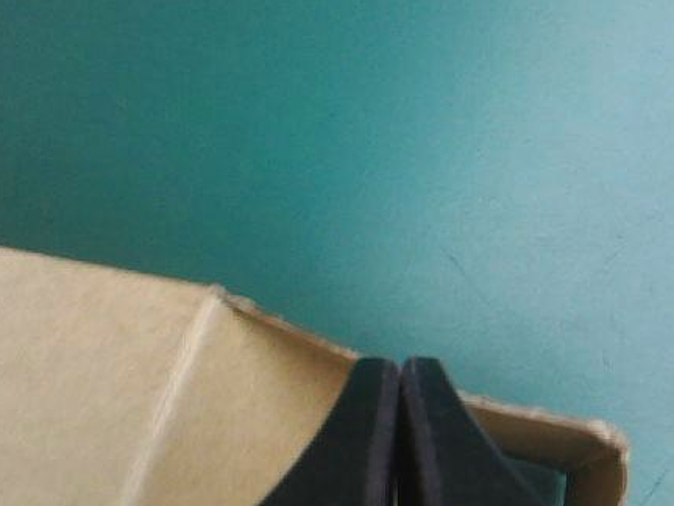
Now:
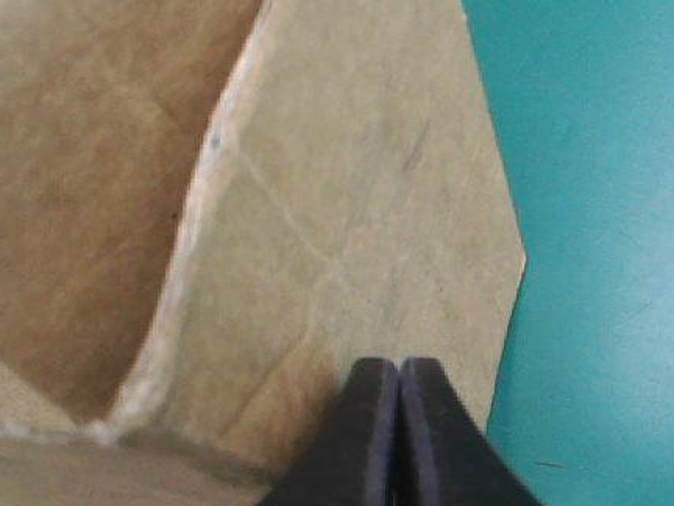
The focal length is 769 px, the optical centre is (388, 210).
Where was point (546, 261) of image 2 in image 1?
hidden
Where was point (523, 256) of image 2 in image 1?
hidden
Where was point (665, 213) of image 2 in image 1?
hidden
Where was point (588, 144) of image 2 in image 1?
hidden
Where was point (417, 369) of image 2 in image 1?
on the gripper
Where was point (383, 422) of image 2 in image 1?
on the gripper
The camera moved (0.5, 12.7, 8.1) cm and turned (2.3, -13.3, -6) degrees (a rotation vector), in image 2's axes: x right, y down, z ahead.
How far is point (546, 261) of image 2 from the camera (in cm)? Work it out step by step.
In image 1: hidden, so can't triangulate
Depth by eye ≈ 26.0 cm
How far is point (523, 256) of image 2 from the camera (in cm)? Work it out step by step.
In image 1: hidden, so can't triangulate
Depth by eye ≈ 25.4 cm
